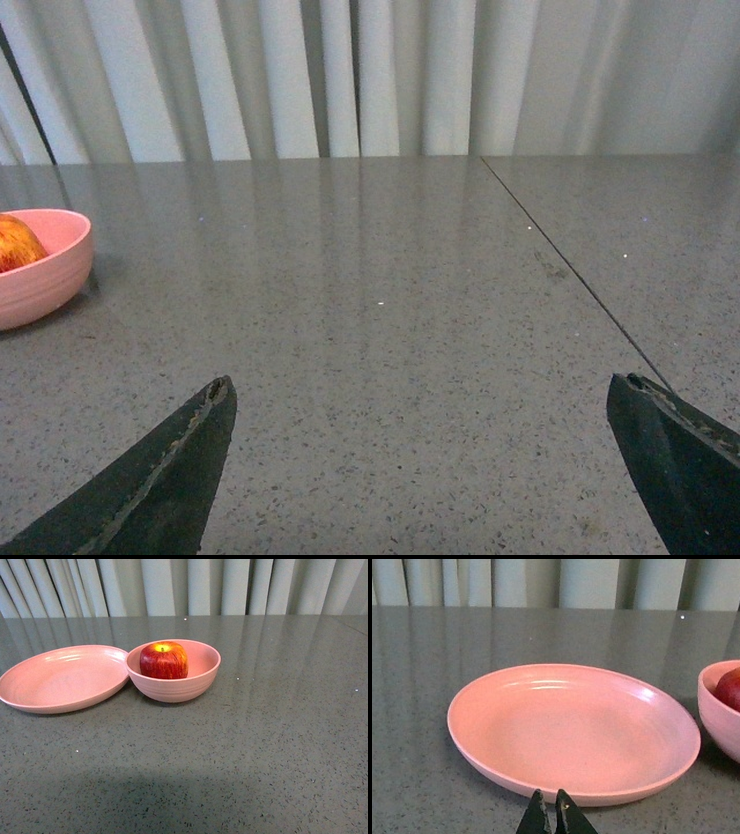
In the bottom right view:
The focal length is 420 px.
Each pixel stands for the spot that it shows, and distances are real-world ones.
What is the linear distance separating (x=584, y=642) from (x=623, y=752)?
0.912 feet

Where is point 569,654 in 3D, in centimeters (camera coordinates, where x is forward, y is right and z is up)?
(54.9, 1.6, 5.5)

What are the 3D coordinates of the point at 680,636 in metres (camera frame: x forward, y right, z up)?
(0.640, 0.179, 0.088)

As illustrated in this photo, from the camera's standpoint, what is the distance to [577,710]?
393 mm

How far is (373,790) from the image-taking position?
278 mm

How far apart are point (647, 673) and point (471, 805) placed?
0.30 m

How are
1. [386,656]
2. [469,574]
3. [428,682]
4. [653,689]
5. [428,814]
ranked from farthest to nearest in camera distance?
[469,574] > [386,656] > [428,682] > [653,689] > [428,814]

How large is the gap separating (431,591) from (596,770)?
50.1 centimetres

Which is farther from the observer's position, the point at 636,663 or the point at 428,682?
the point at 636,663

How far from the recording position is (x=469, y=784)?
29.2 centimetres

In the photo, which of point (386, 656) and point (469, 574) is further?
point (469, 574)

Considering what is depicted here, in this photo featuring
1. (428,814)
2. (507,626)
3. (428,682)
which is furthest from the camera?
(507,626)

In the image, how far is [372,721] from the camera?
1.187 ft

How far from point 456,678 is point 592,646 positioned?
8.17 inches

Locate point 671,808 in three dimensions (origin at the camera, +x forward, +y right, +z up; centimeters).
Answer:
(29.2, 7.8, -7.6)

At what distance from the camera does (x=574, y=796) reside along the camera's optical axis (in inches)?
10.09

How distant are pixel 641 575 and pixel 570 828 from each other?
0.71m

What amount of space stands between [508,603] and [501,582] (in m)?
0.04

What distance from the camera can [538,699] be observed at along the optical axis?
1.323ft

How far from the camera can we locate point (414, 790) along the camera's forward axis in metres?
0.28

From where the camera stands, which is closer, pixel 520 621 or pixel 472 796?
pixel 472 796

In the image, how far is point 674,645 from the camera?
23.64 inches

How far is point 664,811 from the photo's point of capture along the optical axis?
0.948 ft
